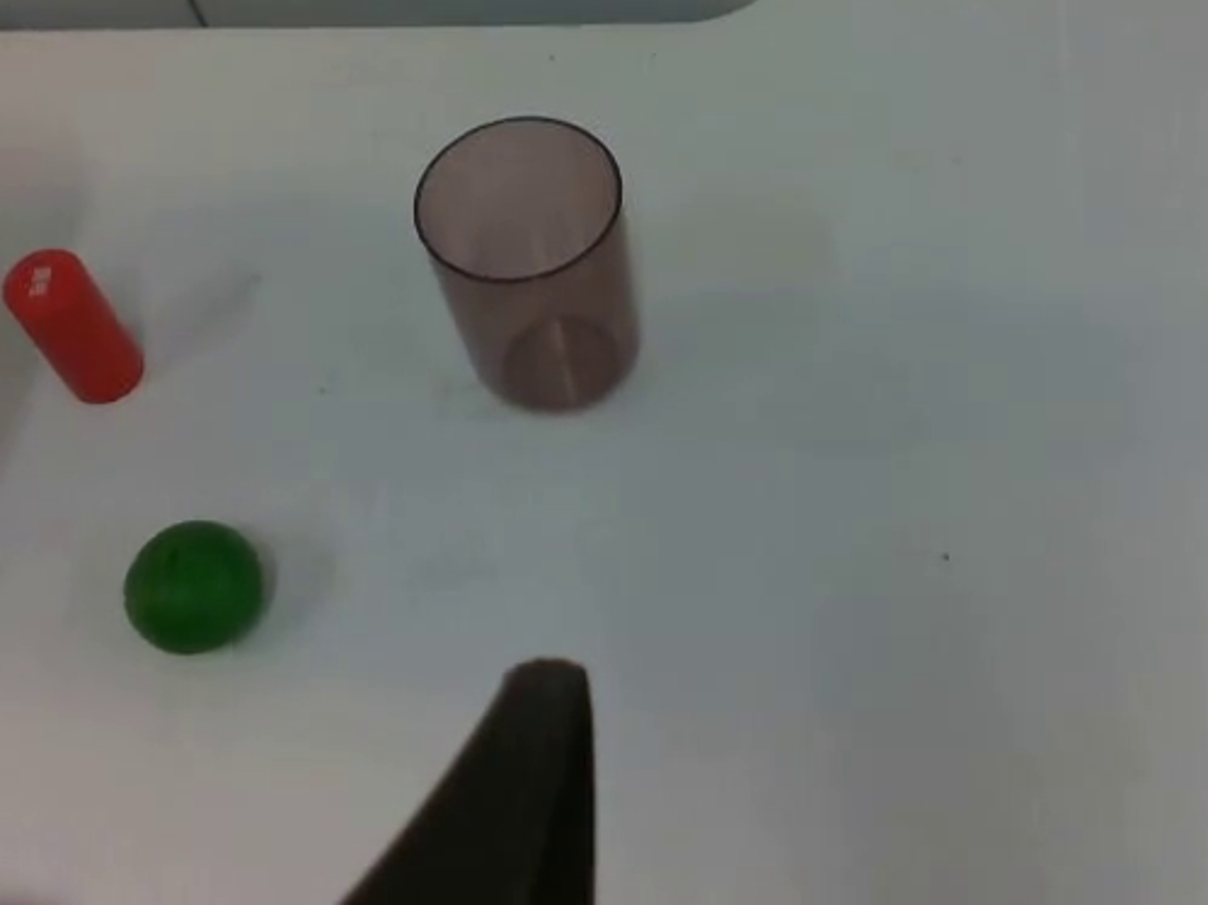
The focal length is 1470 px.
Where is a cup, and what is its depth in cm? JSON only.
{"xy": [521, 226], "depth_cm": 53.9}
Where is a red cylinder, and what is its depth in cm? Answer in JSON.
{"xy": [54, 294], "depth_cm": 53.0}
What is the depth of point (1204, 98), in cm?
61.5
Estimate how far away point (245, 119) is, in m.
0.661
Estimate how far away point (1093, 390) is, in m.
0.539
